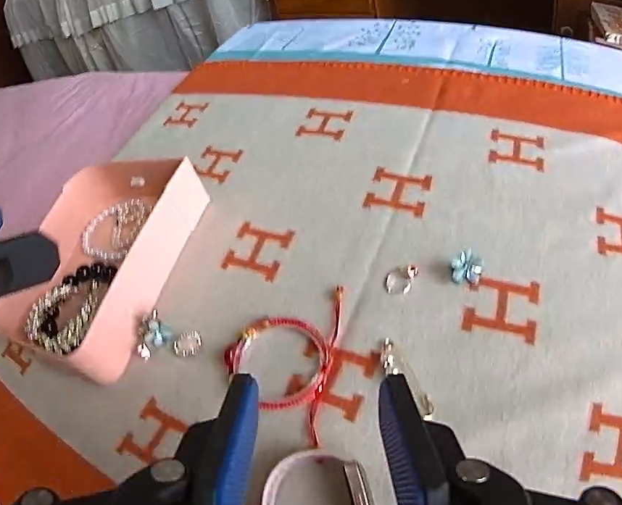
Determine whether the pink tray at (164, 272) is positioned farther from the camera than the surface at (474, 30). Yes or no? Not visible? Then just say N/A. no
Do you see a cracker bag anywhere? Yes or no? no
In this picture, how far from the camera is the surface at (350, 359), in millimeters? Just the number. 252
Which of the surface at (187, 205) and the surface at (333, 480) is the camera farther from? surface at (187, 205)
